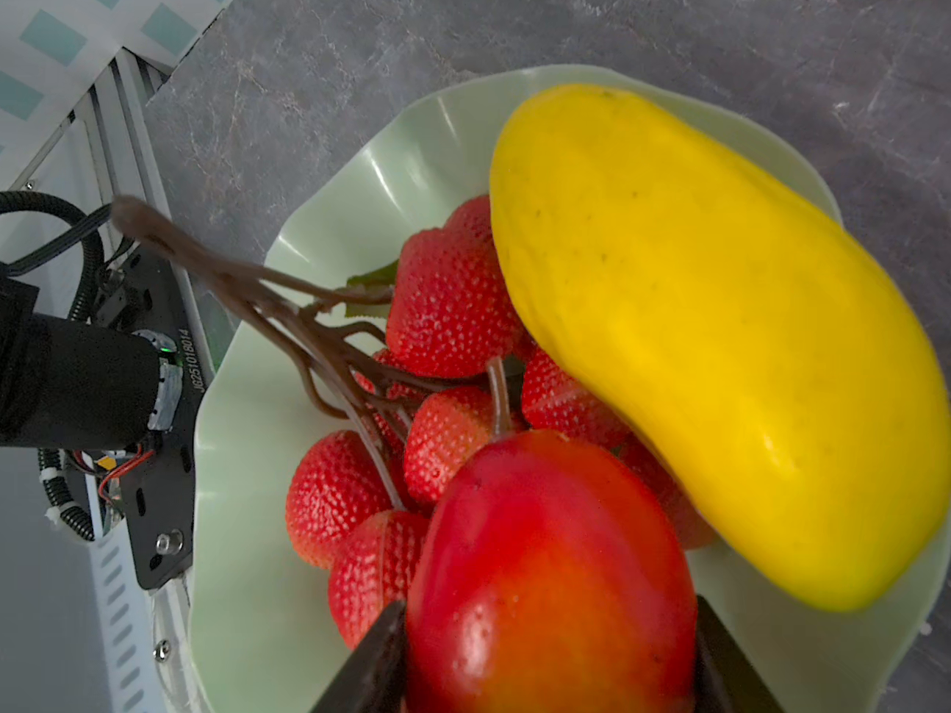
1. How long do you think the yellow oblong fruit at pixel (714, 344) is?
about 107 mm
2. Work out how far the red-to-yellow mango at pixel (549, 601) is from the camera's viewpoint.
about 71 mm
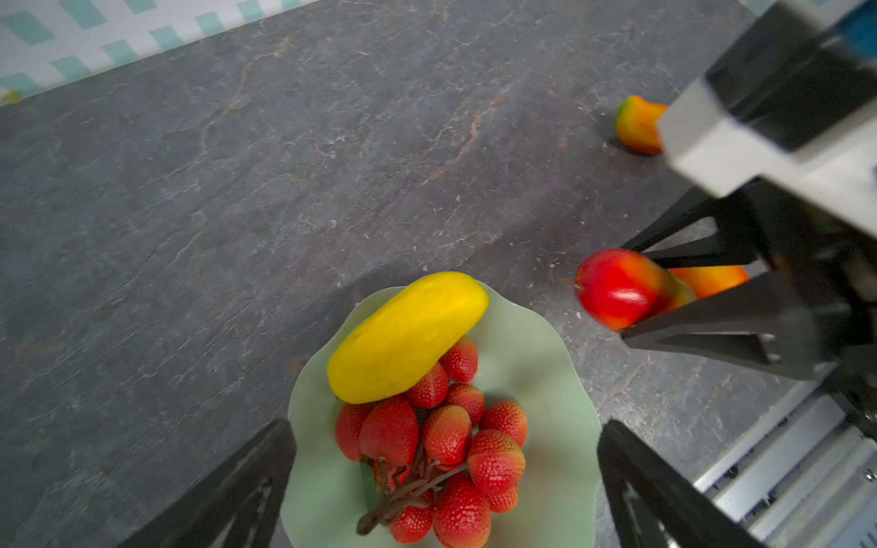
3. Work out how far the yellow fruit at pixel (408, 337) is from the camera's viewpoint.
about 199 mm
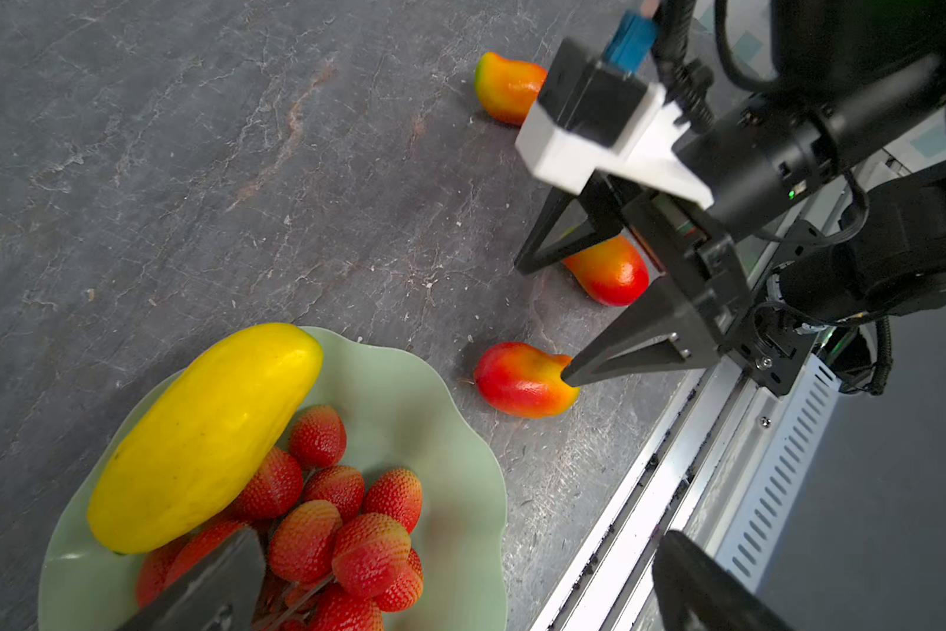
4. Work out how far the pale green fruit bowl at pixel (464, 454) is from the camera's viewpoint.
about 245 mm
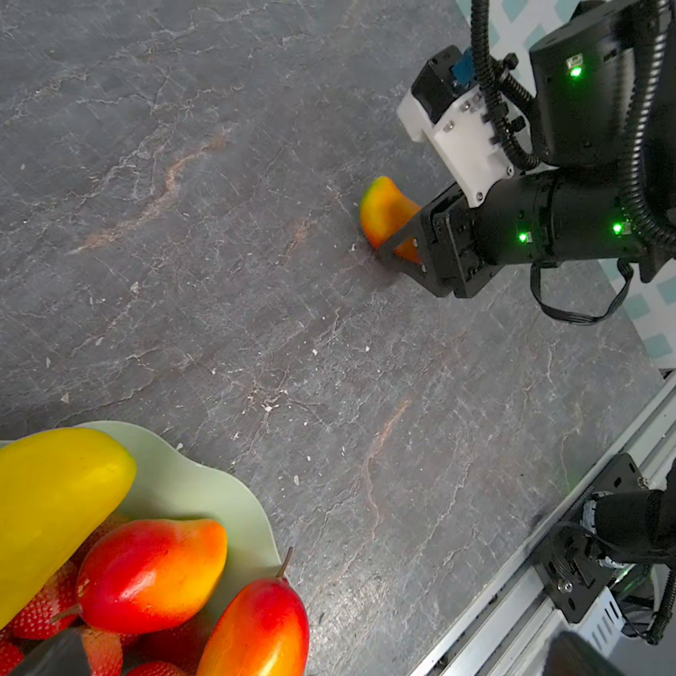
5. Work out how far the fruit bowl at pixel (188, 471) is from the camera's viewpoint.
about 251 mm
